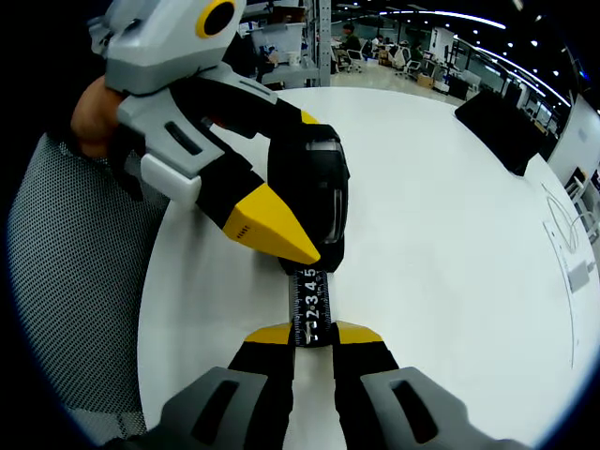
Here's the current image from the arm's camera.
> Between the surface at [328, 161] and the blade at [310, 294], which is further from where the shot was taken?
The blade at [310, 294] is deeper.
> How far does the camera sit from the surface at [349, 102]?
32.7 cm from the camera.
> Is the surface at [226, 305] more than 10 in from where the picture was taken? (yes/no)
No
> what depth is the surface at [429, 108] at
It's about 34.5 cm away.
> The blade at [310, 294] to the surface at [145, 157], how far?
Close to 12.0 cm.
